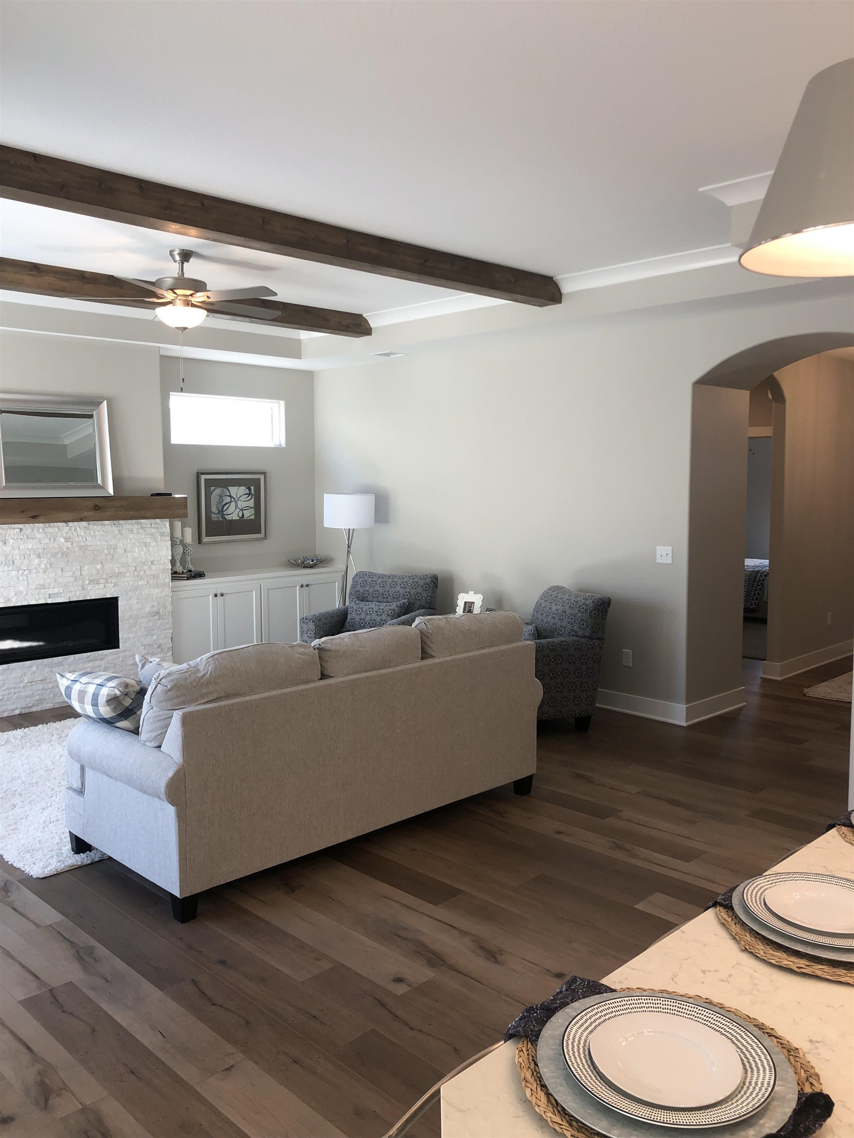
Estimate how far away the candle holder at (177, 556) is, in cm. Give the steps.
Edges: (175, 536), (178, 574)
Real span ~ 32.6 cm
Span in the image = sqrt((178 - 175)**2 + (574 - 536)**2) = 38 px
Focal length ~ 920 px
Distance = focal length * real span / span in the image = 920 * 32.6 / 38 = 789.3 cm
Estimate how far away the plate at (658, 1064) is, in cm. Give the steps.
Edges: (567, 1024), (769, 1096)
Real span ~ 27.9 cm
Span in the image = sqrt((769 - 567)**2 + (1096 - 1024)**2) = 214 px
Distance = focal length * real span / span in the image = 920 * 27.9 / 214 = 119.9 cm
